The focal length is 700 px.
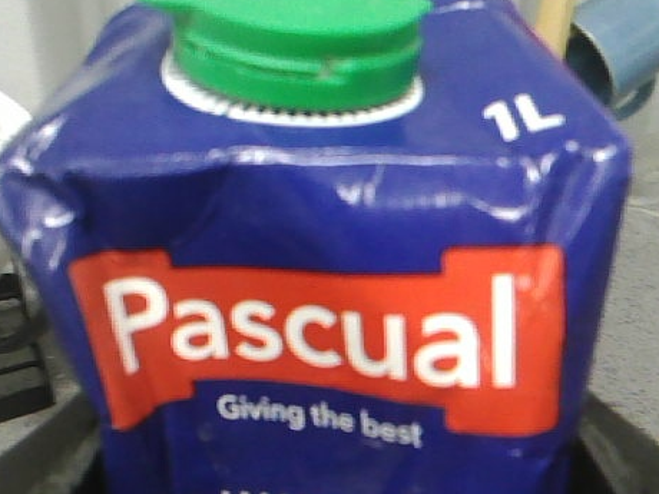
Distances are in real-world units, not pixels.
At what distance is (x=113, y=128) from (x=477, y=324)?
0.133ft

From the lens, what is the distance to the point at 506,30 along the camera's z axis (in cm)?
8.6

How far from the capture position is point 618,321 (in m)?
0.407

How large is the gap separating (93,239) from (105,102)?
1.7 centimetres

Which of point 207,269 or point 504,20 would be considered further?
point 504,20

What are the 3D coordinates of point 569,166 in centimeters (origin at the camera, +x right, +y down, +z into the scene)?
(2.1, -0.7, 6.3)

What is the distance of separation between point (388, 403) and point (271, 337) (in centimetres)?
1.4

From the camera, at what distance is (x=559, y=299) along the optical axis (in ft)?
0.216

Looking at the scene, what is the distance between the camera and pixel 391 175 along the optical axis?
0.208 ft

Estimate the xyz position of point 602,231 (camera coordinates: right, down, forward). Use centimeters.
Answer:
(2.5, -0.1, 6.4)

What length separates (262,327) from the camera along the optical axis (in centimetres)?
7.0

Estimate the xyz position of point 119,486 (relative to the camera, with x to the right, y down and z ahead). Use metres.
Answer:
(-0.024, 0.028, 0.083)

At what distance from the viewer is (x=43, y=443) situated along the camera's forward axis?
3.33 inches

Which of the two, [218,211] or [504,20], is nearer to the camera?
[218,211]

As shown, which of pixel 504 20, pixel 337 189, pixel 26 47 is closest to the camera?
pixel 337 189

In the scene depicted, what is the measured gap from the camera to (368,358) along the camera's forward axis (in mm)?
70

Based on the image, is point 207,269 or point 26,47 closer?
point 207,269

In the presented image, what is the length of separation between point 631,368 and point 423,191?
0.346 meters

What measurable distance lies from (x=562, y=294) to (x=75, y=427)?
0.199 ft

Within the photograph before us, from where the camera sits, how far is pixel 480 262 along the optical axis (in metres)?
0.064

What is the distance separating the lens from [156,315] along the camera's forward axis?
0.071 m

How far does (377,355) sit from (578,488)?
3.5cm

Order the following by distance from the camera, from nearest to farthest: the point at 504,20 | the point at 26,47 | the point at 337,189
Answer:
the point at 337,189
the point at 504,20
the point at 26,47
